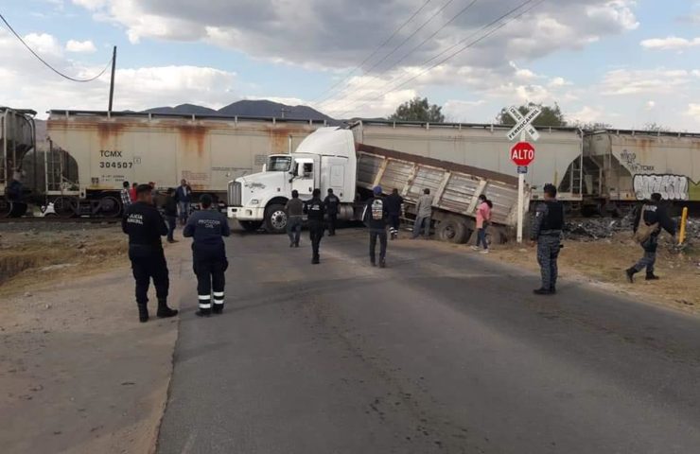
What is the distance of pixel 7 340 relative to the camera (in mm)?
6906

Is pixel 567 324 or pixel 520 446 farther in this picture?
pixel 567 324

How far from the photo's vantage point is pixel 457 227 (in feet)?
61.4

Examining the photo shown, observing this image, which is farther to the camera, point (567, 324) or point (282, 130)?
point (282, 130)

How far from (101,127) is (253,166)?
5915mm

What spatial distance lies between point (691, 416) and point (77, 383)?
5075 millimetres

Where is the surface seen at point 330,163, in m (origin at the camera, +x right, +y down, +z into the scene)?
(-0.65, -2.16, 20.75)

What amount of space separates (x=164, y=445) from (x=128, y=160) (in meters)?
21.6

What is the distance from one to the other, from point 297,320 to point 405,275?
13.3 ft

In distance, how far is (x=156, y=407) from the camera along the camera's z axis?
4.90 m

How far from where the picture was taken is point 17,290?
10.8 m

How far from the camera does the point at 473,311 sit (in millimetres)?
8367

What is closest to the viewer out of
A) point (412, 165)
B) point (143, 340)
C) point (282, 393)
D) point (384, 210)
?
point (282, 393)

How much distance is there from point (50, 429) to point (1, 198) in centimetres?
2147

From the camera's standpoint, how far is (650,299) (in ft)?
31.7

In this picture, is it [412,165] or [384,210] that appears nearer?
[384,210]

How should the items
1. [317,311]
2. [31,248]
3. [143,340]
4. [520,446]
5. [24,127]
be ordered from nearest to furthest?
[520,446] < [143,340] < [317,311] < [31,248] < [24,127]

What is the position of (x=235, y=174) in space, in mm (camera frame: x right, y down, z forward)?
(-4621, -2111, 24719)

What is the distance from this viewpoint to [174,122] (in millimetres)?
24328

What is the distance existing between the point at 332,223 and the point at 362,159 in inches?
118

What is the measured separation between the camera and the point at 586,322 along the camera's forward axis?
7816 mm

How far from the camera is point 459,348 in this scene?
6477 mm

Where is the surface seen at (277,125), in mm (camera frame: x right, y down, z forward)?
(-2989, -4200, 25391)
